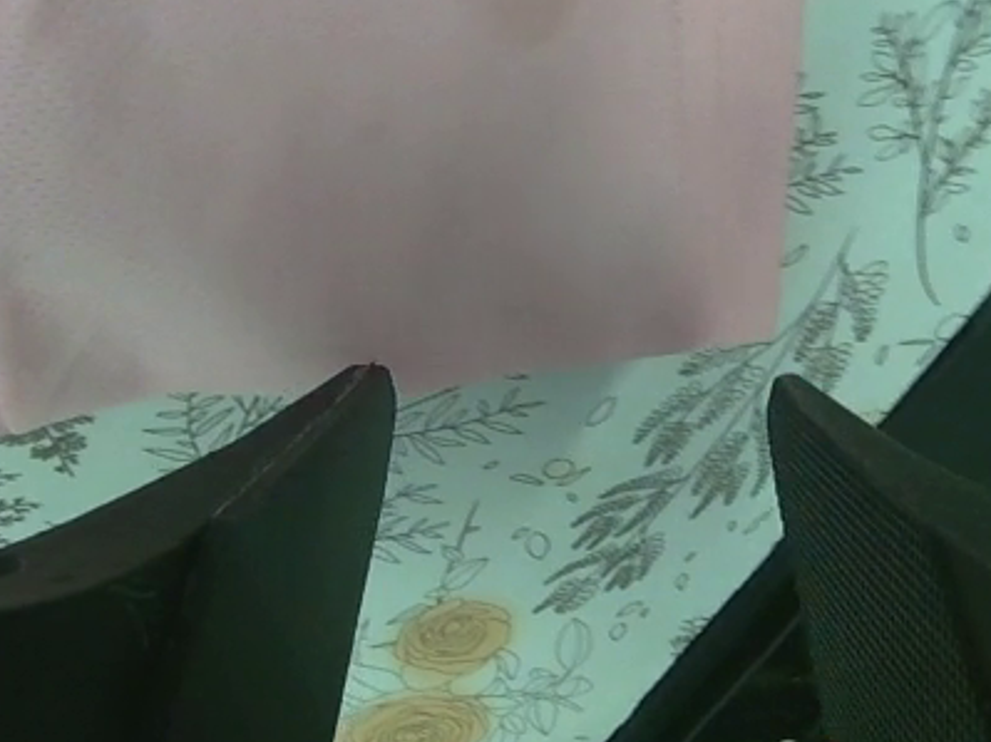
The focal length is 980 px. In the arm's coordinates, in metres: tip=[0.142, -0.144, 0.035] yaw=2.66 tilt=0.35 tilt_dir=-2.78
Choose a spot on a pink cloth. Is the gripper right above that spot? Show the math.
Pink cloth: pixel (284, 26)
Going straight down, the gripper lands at: (541, 296)
Offset right in the picture: about -0.034 m
Offset up in the picture: about 0.052 m
Picture right, in the arm's axes = (cos(yaw), sin(yaw)) = (cos(2.66), sin(2.66)) = (-0.886, 0.463)
Picture up, in the arm's axes = (-sin(yaw), cos(yaw)) = (-0.463, -0.886)
Move = offset right * picture right + offset up * picture up = -0.034 * (-0.886, 0.463) + 0.052 * (-0.463, -0.886) = (0.006, -0.062) m
New position = tip + move = (0.142, -0.144) + (0.006, -0.062) = (0.148, -0.206) m
Length of the move = sqrt(0.006^2 + (-0.062)^2) = 0.062 m
Lined up (within 0.02 m)? 0.062 >= 0.02, so no
